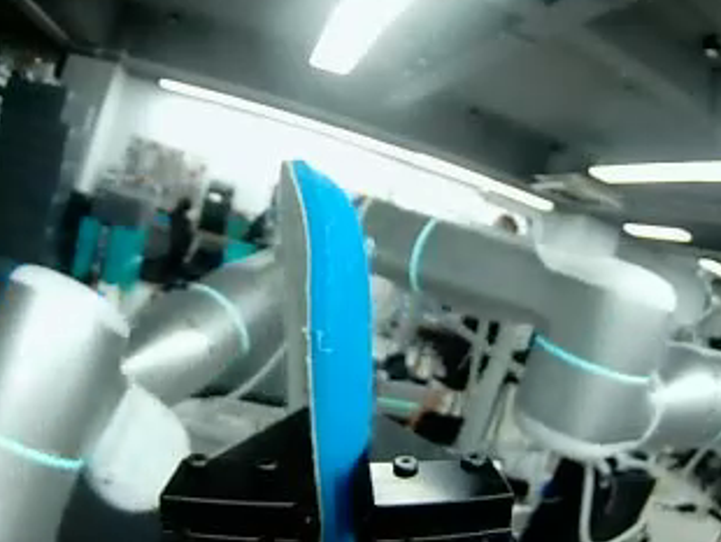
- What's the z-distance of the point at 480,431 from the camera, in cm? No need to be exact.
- 217 cm
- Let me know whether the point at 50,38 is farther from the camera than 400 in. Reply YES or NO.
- NO
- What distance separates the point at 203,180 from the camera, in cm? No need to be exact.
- 586 cm
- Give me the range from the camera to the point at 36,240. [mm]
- 1570 mm
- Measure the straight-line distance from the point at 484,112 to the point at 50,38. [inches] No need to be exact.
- 219 in
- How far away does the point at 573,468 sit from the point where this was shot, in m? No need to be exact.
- 1.96 m
